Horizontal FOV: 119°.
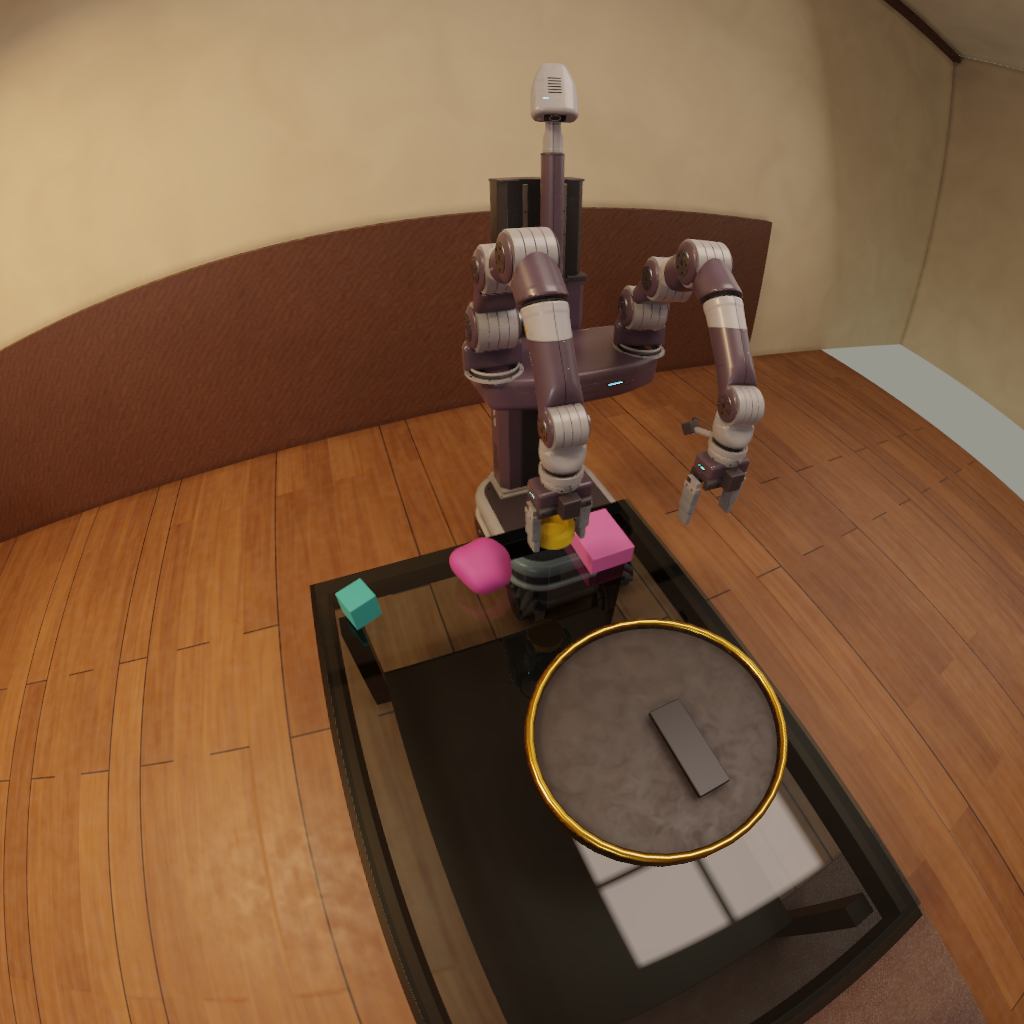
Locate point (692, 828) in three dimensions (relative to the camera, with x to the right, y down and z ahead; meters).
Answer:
(0.273, 0.479, 0.608)

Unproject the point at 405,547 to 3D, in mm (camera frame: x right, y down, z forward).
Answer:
(-373, 124, 1702)

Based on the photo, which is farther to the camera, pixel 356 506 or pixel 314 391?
pixel 314 391

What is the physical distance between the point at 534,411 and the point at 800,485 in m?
1.362

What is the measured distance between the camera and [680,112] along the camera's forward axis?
176.8cm

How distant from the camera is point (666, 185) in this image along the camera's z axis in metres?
2.025

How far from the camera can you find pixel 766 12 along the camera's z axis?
1.404 meters

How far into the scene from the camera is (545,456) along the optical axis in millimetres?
718

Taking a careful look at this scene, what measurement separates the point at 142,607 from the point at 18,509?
1.281 meters

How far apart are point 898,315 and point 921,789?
425.1 centimetres

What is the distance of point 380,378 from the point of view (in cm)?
215.7

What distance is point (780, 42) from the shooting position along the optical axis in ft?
5.060

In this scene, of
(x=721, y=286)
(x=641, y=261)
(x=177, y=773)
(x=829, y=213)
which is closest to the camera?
(x=721, y=286)

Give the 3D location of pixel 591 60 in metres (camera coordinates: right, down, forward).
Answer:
(0.348, -1.978, 1.505)

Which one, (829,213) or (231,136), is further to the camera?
(829,213)

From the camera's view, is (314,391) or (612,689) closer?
(612,689)

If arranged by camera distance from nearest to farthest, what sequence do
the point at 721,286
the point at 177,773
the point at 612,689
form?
the point at 721,286
the point at 612,689
the point at 177,773

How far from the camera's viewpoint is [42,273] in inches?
47.48

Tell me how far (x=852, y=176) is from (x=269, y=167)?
11.459ft

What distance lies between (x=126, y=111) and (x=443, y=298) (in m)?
1.639

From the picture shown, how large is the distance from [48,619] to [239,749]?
1216 mm

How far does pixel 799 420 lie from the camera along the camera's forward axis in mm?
2360

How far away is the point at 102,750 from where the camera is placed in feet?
3.389
